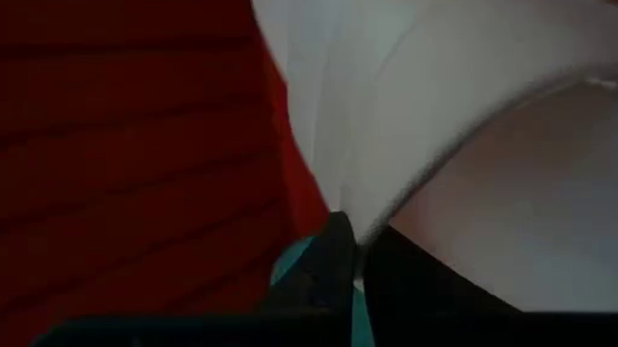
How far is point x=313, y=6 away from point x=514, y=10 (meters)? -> Approximately 0.067 m
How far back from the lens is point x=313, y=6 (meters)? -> Approximately 0.134 m
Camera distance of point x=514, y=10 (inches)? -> Approximately 3.5 in
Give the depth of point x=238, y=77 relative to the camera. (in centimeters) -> Approximately 21.6 cm
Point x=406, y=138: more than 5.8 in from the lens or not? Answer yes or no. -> No
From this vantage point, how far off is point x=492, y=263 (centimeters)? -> Approximately 13.8 cm
